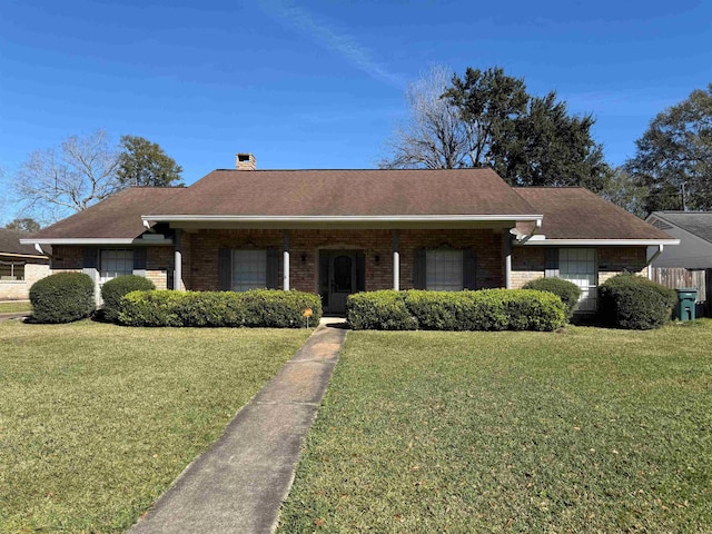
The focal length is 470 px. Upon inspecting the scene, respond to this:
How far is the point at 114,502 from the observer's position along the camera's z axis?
3004mm

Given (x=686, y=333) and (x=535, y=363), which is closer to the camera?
(x=535, y=363)

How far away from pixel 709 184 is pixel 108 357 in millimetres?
43252

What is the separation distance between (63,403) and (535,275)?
1179cm

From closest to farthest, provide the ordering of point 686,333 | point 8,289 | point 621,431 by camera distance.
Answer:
point 621,431, point 686,333, point 8,289

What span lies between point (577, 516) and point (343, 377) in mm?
3800

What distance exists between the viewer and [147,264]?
13.7 metres

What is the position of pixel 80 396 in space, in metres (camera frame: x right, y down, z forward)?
(-3.12, 1.47, 5.38)

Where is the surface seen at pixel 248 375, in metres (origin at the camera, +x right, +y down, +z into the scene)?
(-1.46, 1.48, 6.46)

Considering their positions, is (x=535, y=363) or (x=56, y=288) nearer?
(x=535, y=363)

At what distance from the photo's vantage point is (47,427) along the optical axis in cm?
434

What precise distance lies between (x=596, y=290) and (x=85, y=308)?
46.5 feet

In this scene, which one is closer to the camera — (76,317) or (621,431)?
(621,431)

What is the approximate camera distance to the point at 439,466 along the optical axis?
11.6ft

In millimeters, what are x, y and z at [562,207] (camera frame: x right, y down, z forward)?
(6620, -1909, 15227)

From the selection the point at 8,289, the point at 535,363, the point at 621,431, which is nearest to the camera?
the point at 621,431

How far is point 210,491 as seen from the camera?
3191mm

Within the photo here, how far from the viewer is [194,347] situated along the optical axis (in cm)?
864

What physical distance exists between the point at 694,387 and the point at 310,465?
506 cm

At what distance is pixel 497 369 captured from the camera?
22.3ft

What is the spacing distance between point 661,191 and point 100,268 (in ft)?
139

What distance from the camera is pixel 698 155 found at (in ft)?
124

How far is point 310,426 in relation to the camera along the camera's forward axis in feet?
14.6
